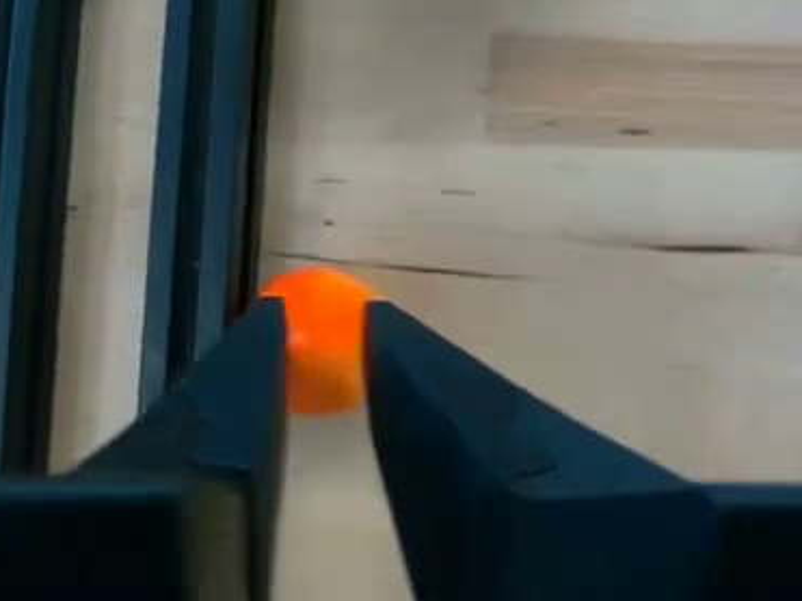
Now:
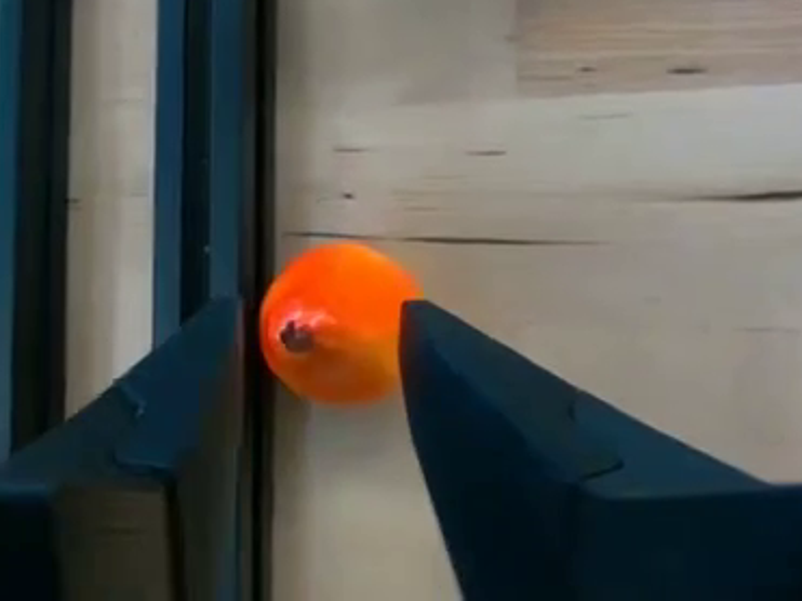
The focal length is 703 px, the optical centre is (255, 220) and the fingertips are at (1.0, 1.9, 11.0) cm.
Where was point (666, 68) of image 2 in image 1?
[618, 128]
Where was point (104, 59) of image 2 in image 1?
[109, 78]
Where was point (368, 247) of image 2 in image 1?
[344, 271]
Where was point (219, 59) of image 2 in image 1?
[219, 91]
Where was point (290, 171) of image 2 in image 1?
[277, 197]
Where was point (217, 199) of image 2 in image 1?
[209, 221]
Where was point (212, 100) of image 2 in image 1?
[211, 129]
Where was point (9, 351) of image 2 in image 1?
[5, 349]
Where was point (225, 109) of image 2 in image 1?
[222, 138]
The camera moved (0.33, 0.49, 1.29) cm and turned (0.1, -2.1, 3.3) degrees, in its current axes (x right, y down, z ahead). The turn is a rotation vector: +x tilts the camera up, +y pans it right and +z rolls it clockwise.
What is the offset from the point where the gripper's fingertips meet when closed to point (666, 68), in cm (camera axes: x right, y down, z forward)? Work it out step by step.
In image 1: (618, 128)
Lens distortion: small
Corrected for the turn = (618, 128) rotated by (-0.1, 2.1, -3.3) degrees = (645, 106)
Parallax in y = 106 - 68 = 38 px
Pixels from centre = 106 - 220 = -114 px
Depth = (focal length * move down - pixels from centre * move ahead) / parallax = (703 * 0.49 - (-114) * 1.29) / 38 = (344.47 - (-147.06)) / 38 = 491.53 / 38 = 12.9 cm
Right of the camera = (x - centre x) * depth / focal length = (666 - 255) * 12.9 / 703 = 7.5 cm
Down from the camera = (y - centre y) * depth / focal length = (68 - 220) * 12.9 / 703 = -2.8 cm
Offset = (right, down, depth) - fingertips = (7.5, -2.8, 12.9) - (1.0, 1.9, 11.0) = (6.5, -4.7, 1.9) cm
If I closed now, would that point be between the fingertips? no
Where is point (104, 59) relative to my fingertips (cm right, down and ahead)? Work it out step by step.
In image 1: (109, 78)
Lens distortion: small
Corrected for the turn = (109, 78) rotated by (-0.1, 2.1, -3.3) degrees = (128, 88)
Parallax in y = 88 - 59 = 29 px
Pixels from centre = 88 - 220 = -132 px
Depth = (focal length * move down - pixels from centre * move ahead) / parallax = (703 * 0.49 - (-132) * 1.29) / 29 = (344.47 - (-170.28)) / 29 = 514.75 / 29 = 17.8 cm
Right of the camera = (x - centre x) * depth / focal length = (104 - 255) * 17.8 / 703 = -3.8 cm
Down from the camera = (y - centre y) * depth / focal length = (59 - 220) * 17.8 / 703 = -4.1 cm
Offset = (right, down, depth) - fingertips = (-3.8, -4.1, 17.8) - (1.0, 1.9, 11.0) = (-4.8, -6.0, 6.8) cm
If I closed now, would that point be between the fingertips? no
